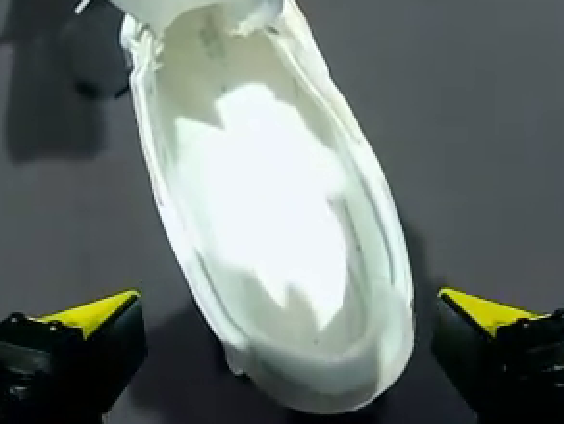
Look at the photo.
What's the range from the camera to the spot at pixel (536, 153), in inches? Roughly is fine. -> 9 inches.
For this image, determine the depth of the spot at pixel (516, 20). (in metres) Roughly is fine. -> 0.26 metres.
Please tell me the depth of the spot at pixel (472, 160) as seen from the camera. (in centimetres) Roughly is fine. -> 23 centimetres.
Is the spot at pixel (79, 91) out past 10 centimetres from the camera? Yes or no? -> Yes.
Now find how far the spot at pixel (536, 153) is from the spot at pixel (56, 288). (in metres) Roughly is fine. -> 0.32 metres.
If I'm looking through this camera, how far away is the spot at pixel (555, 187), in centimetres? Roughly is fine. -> 23 centimetres.
